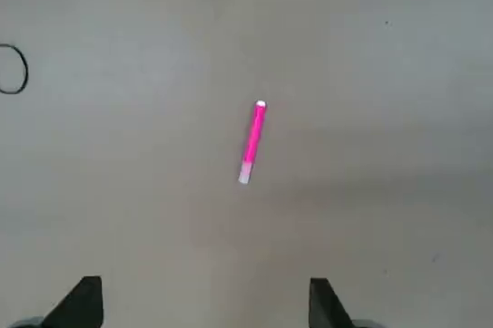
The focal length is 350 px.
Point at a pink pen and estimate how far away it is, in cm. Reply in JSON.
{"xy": [260, 109], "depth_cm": 54.6}
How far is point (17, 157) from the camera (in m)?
0.582
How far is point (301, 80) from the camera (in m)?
0.545
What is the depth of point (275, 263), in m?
0.605
